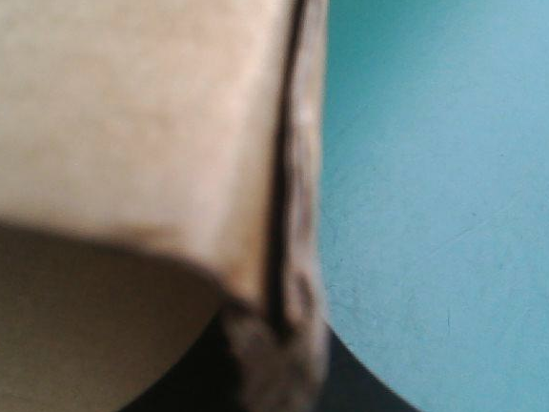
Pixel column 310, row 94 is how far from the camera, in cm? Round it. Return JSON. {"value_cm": 26}
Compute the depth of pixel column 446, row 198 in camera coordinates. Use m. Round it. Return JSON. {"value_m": 0.24}
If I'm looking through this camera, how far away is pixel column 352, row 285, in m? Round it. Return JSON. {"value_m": 0.22}
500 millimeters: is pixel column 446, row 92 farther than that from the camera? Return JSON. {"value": false}
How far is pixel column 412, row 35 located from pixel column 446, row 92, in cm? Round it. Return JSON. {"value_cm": 4}
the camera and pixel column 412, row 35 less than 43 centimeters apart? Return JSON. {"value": true}
